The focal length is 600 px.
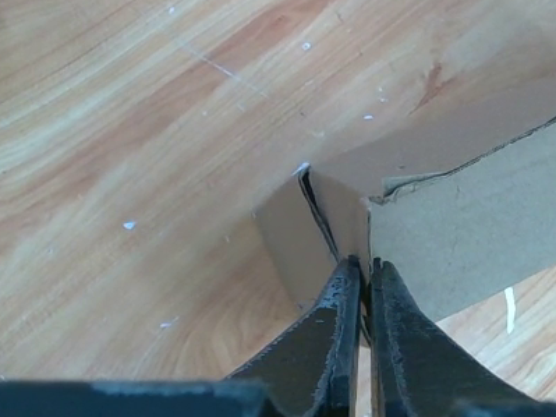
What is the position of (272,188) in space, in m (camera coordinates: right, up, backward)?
(-0.001, 0.008, -0.249)

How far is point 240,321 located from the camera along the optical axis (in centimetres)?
24.0

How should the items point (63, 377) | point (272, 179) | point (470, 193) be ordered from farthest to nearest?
point (272, 179)
point (63, 377)
point (470, 193)

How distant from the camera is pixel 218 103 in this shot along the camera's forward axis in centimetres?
25.1

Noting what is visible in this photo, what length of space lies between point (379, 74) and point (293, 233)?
0.093 meters

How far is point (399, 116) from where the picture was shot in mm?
261

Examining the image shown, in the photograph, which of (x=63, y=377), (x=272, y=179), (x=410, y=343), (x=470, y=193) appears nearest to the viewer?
(x=410, y=343)

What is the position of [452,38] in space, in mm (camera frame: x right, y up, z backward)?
(81, 79, -271)

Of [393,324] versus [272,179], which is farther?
[272,179]

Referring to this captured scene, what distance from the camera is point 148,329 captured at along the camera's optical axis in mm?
235

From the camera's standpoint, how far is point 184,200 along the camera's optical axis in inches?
9.57

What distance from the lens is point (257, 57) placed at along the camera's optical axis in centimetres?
25.6

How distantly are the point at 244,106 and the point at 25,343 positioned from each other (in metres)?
0.119

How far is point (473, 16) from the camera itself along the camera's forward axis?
0.274 m

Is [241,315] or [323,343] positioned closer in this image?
[323,343]

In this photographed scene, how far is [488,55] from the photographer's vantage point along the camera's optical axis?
0.272 m

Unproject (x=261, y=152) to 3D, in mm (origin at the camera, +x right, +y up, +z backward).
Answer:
(-6, 23, -250)

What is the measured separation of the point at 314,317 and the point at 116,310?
0.479 feet

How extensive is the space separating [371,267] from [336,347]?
0.048 metres

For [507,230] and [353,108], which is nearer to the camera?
[507,230]

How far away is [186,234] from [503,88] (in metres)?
0.159

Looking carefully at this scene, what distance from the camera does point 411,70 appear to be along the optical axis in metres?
0.265

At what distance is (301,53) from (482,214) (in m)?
0.128
